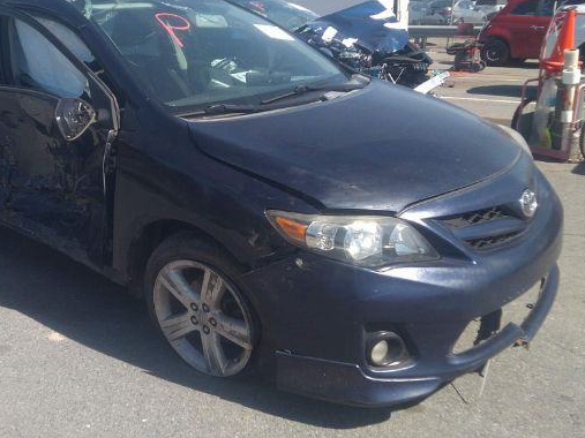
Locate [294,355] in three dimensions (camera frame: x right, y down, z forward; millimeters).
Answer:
(7, 539, 2954)

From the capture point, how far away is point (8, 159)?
13.2 feet

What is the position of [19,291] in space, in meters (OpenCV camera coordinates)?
(-1.61, 0.43, 4.26)

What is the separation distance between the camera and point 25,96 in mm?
3865

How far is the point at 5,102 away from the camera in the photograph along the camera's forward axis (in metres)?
3.96

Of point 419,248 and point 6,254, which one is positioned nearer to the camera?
point 419,248

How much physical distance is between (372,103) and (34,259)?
2417 mm

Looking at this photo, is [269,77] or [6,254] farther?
[6,254]

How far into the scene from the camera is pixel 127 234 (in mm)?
3463

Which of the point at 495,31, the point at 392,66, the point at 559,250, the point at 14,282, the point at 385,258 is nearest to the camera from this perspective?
the point at 385,258

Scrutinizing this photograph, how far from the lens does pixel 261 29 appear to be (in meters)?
4.54

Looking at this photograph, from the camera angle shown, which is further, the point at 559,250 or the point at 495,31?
the point at 495,31

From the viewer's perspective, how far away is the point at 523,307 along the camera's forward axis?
3315 mm

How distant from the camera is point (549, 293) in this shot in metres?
3.54

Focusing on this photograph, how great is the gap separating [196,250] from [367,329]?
2.63ft

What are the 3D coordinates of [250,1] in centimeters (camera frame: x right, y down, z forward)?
(-67, -349, 1184)

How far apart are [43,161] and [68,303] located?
837mm

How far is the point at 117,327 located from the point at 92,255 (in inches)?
17.6

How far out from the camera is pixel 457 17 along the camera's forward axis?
110 ft

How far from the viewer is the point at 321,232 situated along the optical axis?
2.83 meters

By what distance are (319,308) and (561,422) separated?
1185 mm

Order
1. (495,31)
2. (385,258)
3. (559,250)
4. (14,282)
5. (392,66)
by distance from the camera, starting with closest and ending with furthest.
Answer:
(385,258) → (559,250) → (14,282) → (392,66) → (495,31)

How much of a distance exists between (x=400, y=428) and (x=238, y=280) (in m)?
0.91
